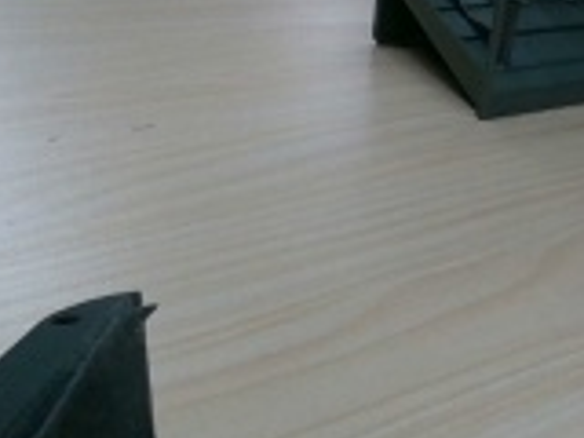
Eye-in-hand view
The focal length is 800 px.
1. If you measured from the camera, would pixel (534, 104) or pixel (319, 5) be closer?
[A] pixel (319, 5) [B] pixel (534, 104)
[B]
2. Quick one: depth of pixel (60, 209)?
[A] 10.8 in [B] 5.6 in
[A]
3. Pixel (567, 421) — depth?
[A] 48.1 in [B] 7.9 in [C] 26.4 in [D] 14.5 in
[B]
4. Which sits closer to the camera, pixel (330, 239) or pixel (34, 93), in this frame?
[A] pixel (34, 93) [B] pixel (330, 239)
[B]
5. how about pixel (542, 239), is it farther than 20 in from the camera
[A] No [B] Yes
[A]
6. What is the distance between pixel (34, 93) and pixel (319, 5), measured point to point?
[A] 7.9 in [B] 30.1 in [C] 15.4 in
[A]
